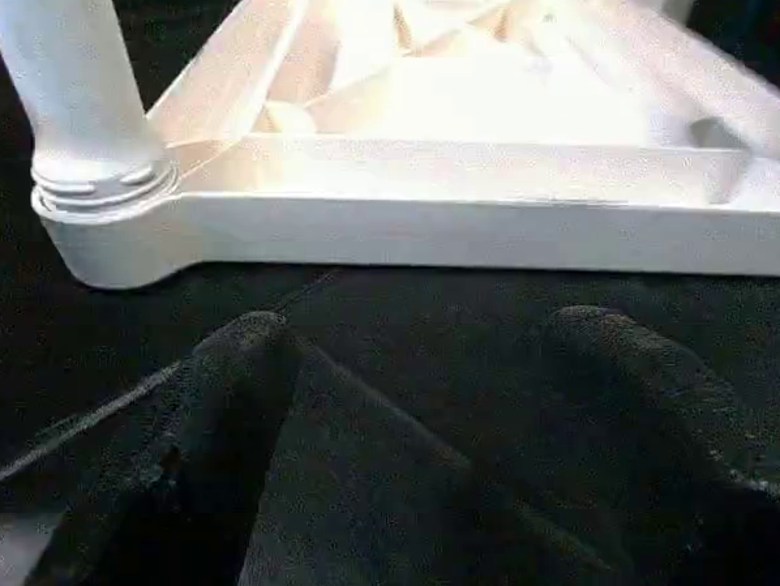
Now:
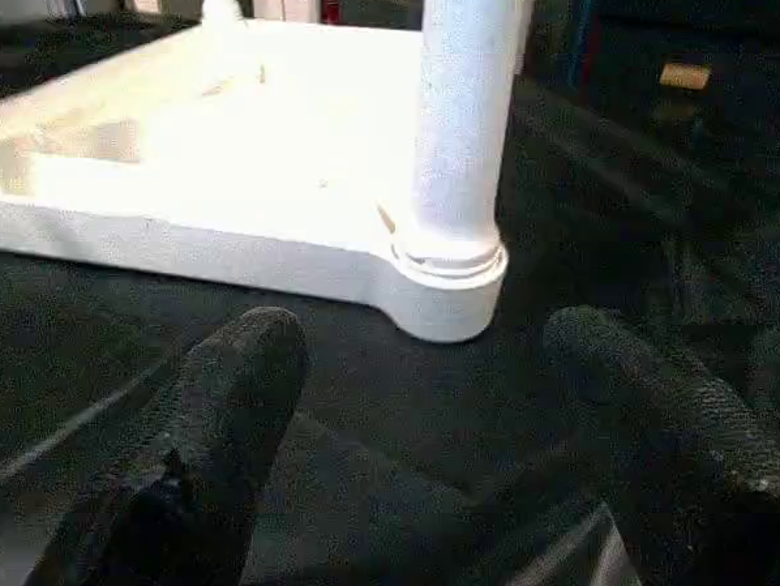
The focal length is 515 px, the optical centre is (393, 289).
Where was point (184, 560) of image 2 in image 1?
on the gripper
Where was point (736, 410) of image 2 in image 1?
on the gripper
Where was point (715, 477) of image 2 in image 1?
on the gripper
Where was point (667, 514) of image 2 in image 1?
on the gripper
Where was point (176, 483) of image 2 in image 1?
on the gripper
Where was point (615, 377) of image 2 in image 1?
on the gripper
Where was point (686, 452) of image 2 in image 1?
on the gripper
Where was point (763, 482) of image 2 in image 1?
on the gripper
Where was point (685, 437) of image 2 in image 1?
on the gripper
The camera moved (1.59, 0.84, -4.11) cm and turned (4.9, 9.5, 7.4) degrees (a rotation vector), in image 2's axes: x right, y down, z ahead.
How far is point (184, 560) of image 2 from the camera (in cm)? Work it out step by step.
In image 1: it moves with the camera, so can't triangulate
Estimated depth: about 6.3 cm
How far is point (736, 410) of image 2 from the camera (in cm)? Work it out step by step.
In image 1: it moves with the camera, so can't triangulate
Estimated depth: about 6.9 cm
